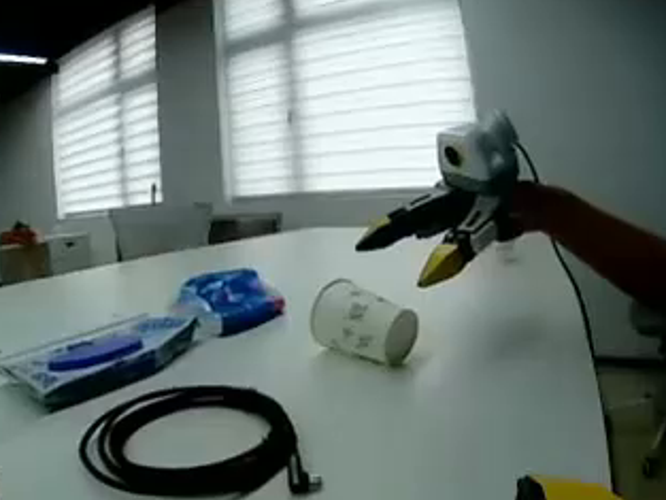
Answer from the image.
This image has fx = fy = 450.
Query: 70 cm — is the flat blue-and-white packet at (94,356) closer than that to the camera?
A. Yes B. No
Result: A
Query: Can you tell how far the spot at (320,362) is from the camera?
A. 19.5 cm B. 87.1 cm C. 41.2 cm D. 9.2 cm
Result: C
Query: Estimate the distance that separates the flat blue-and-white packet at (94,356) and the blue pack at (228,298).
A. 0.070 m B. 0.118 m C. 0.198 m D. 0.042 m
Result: C
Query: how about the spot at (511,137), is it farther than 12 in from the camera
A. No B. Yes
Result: B
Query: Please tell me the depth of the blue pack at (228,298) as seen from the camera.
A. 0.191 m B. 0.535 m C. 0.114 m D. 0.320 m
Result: B
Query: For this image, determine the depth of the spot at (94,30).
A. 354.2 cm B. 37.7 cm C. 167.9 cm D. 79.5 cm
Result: A
